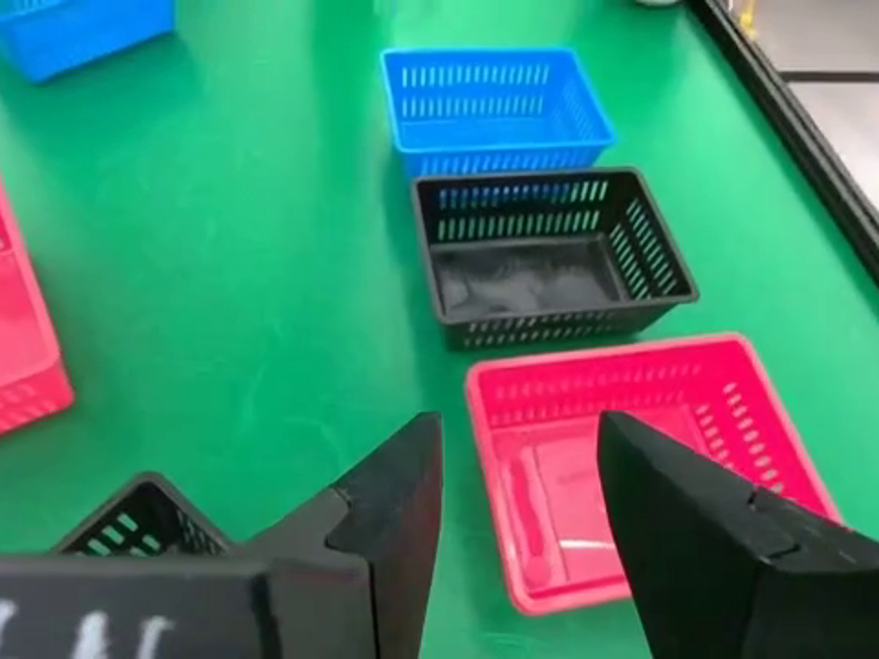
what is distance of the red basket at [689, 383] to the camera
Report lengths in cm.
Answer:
32.1
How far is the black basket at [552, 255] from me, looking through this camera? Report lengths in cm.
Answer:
40.2
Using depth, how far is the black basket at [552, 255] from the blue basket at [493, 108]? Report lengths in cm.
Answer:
14.7
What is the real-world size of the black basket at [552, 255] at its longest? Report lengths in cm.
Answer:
15.2
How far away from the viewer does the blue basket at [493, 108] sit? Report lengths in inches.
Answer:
18.5
